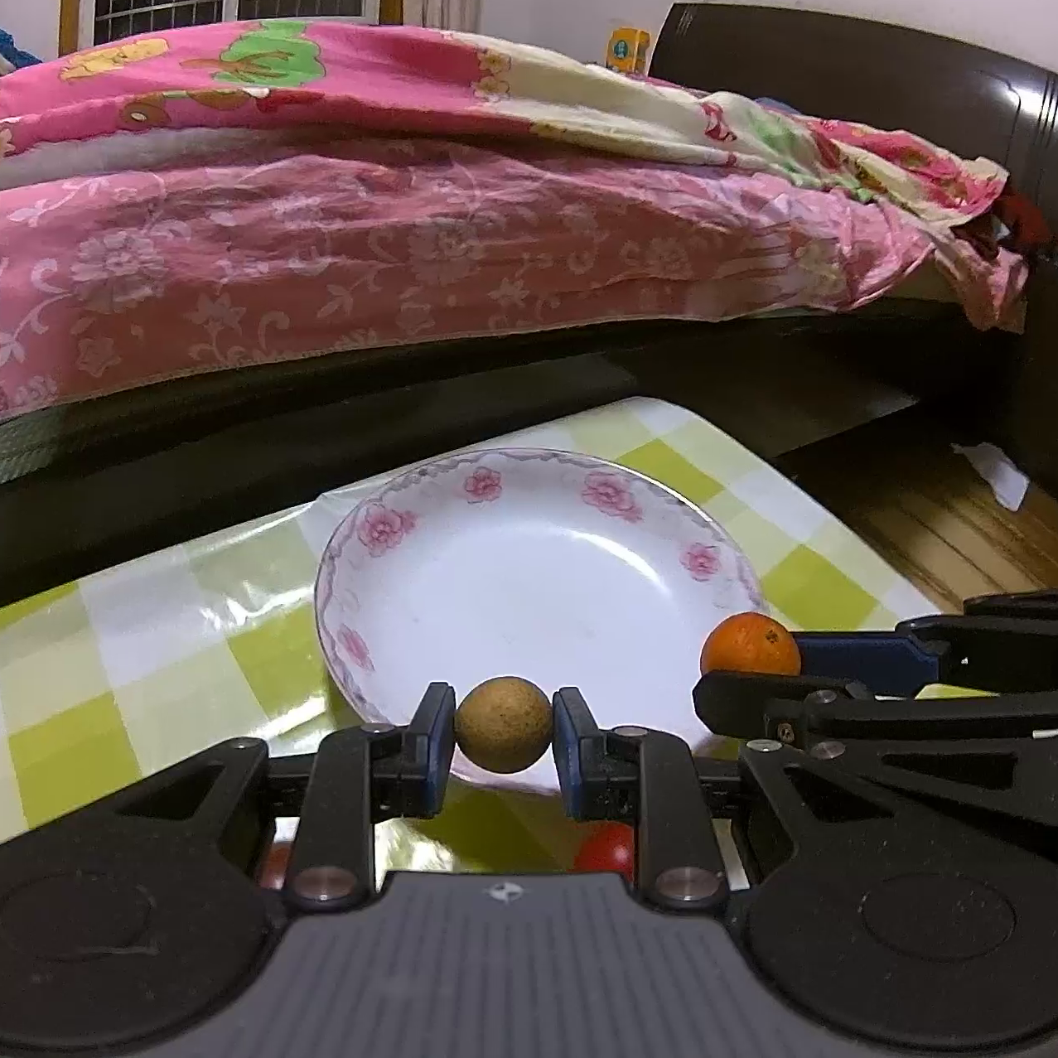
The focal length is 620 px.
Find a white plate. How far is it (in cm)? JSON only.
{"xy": [557, 569], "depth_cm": 28.0}
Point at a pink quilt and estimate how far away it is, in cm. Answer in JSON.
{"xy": [101, 267], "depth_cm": 20.3}
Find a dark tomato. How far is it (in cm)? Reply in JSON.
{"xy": [607, 850], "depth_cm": 17.3}
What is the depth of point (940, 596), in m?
0.70
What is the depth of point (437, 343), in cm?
31.7
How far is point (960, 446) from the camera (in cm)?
106.0
